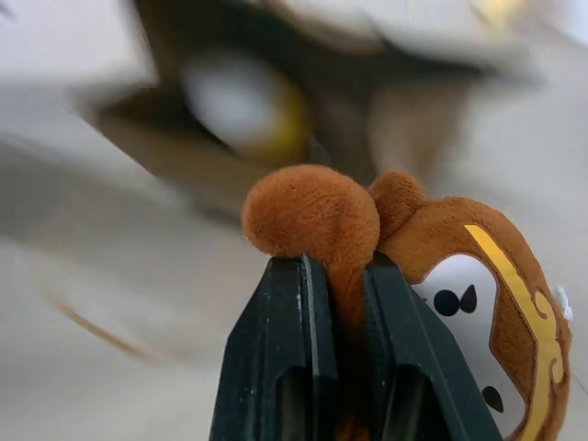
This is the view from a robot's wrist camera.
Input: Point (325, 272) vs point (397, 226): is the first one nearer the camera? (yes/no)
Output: yes
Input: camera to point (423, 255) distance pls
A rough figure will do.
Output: 95 mm
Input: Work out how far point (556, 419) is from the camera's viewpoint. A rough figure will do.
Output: 87 mm
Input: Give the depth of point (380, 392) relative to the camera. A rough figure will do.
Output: 61 mm
